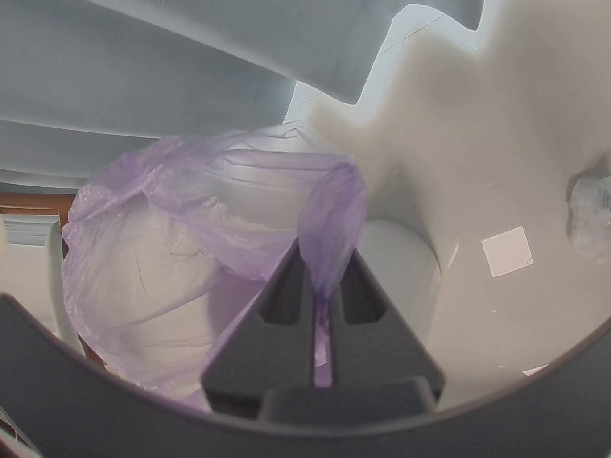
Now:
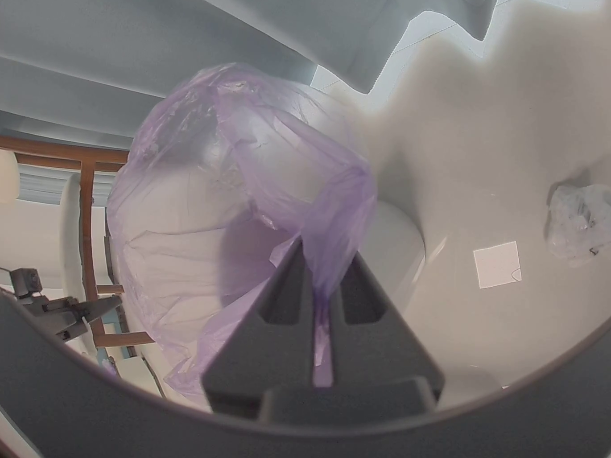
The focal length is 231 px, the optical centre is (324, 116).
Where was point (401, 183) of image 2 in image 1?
[404, 197]
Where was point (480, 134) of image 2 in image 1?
[485, 134]
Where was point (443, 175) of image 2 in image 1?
[450, 182]
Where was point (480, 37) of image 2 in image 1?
[474, 26]
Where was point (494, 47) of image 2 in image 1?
[489, 35]
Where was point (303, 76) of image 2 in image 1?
[281, 93]
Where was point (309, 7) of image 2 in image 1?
[275, 15]
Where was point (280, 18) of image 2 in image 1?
[241, 32]
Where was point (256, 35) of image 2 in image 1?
[224, 52]
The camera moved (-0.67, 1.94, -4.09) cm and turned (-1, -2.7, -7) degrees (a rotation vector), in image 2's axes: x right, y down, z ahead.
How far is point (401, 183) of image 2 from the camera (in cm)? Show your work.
Same point in image 1: (404, 197)
Lens distortion: small
Corrected for the turn = (404, 197) rotated by (1, 2.7, 7) degrees = (405, 204)
Shift in y = 204 - 183 = 21 px
Pixels from centre = 204 - 116 = 88 px
Depth = (focal length × move down - pixels from centre × move ahead) / shift = (231 × 1.94 - 88 × (-4.09)) / 21 = (448.14 - (-359.92)) / 21 = 808.06 / 21 = 38.5 cm
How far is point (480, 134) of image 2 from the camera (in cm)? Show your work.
Same point in image 1: (485, 134)
Lens distortion: too large to triangulate
Depth by eye ≈ 31.3 cm
